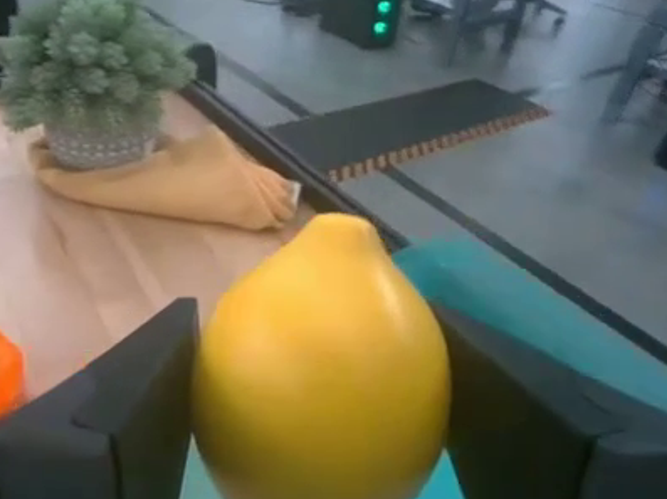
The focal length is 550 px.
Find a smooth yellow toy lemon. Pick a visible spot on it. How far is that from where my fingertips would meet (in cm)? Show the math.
Where the fingertips would meet: at (308, 336), depth ≈ 10.9 cm
Smooth yellow toy lemon: at (321, 380), depth ≈ 8.0 cm
Forward = object depth − fingertip depth = 8.0 − 10.9 = -2.9 cm
Right of the fingertips ≈ -0.1 cm
Down from the fingertips ≈ 0.2 cm
Straight-line distance = √(forward² + right² + down²) = √((-2.9)² + (-0.1)² + 0.2²) = 2.9 cm
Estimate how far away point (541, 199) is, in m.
2.14
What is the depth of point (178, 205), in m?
0.42
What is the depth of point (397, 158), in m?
2.28
